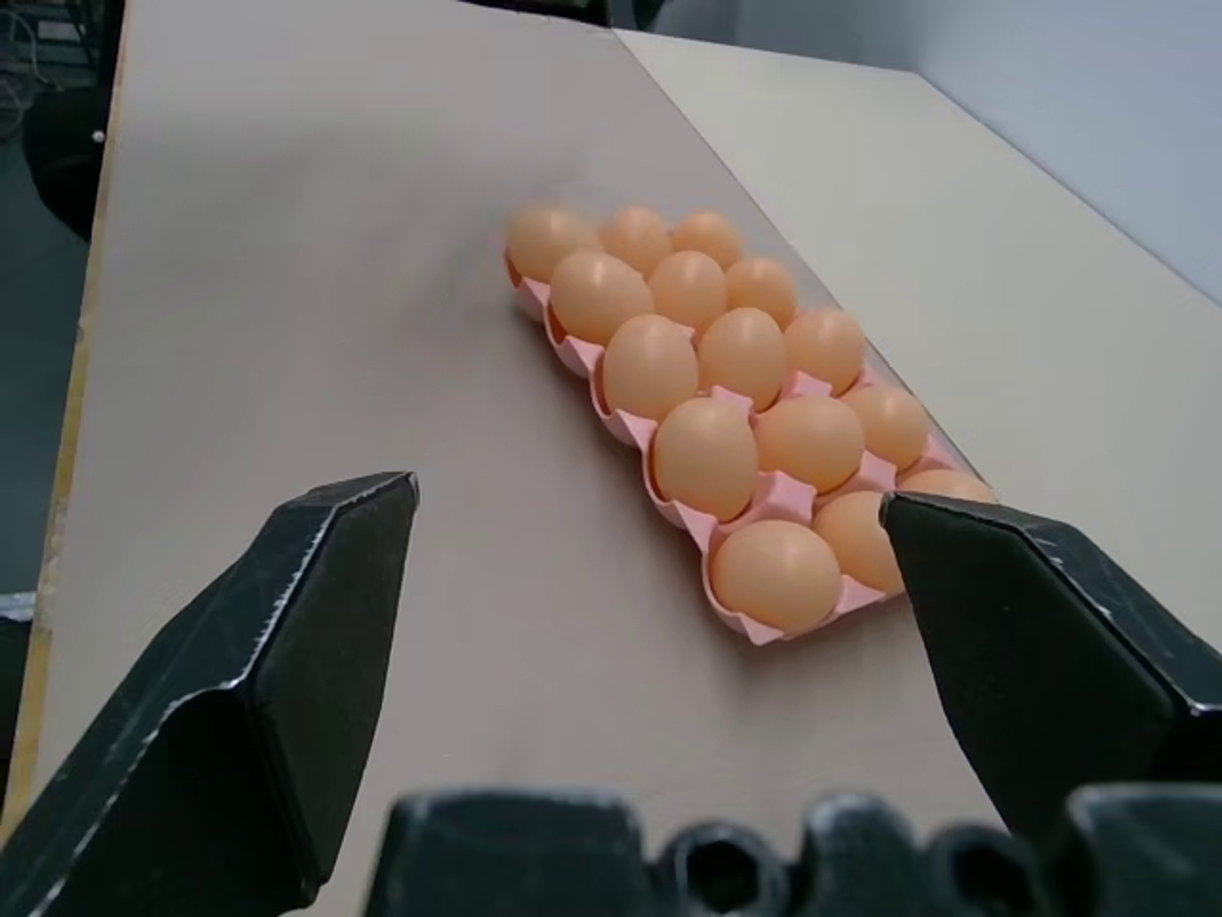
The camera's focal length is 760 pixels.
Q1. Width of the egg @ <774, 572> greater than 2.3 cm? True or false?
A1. true

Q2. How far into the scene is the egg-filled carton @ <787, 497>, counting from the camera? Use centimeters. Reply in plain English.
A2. Roughly 27.9 cm.

